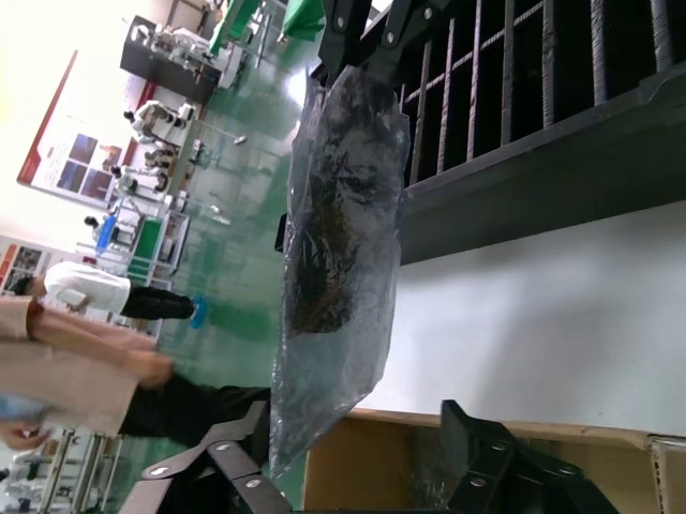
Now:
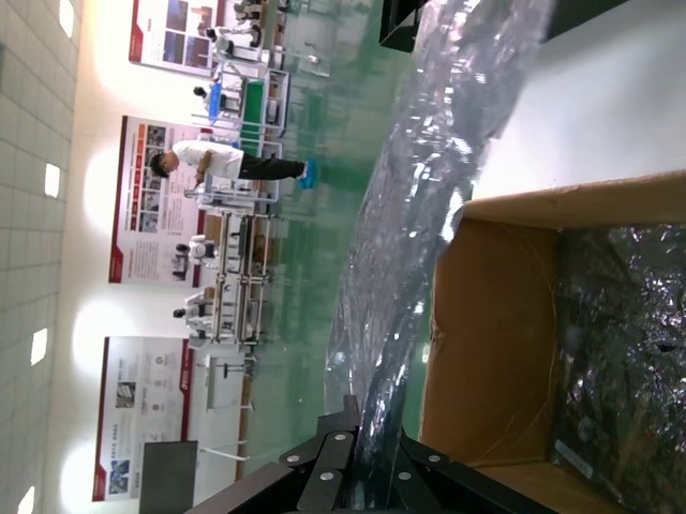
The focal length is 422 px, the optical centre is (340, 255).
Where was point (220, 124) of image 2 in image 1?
[107, 256]
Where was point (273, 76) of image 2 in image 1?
[173, 217]
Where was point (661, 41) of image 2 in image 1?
[472, 288]
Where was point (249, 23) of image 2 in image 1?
[157, 169]
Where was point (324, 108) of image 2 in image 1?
[220, 253]
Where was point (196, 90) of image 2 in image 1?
[88, 219]
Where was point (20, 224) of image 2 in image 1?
out of view
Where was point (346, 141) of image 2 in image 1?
[238, 289]
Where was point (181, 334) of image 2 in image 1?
out of view
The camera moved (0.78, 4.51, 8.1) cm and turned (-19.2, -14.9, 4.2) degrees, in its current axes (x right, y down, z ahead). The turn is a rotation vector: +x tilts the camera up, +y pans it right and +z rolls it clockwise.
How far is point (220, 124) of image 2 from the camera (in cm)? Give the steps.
In image 1: (107, 256)
Lens distortion: small
Without the rotation = (107, 256) rotated by (19.2, 14.9, -4.2) degrees = (224, 129)
Parallax in y = 129 − 124 = 5 px, too small to triangulate
Depth ≈ 573.3 cm
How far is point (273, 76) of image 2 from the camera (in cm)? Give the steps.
In image 1: (173, 217)
Lens distortion: small
Without the rotation = (173, 217) rotated by (19.2, 14.9, -4.2) degrees = (275, 81)
Parallax in y = 81 − 76 = 5 px, too small to triangulate
Depth ≈ 570.2 cm
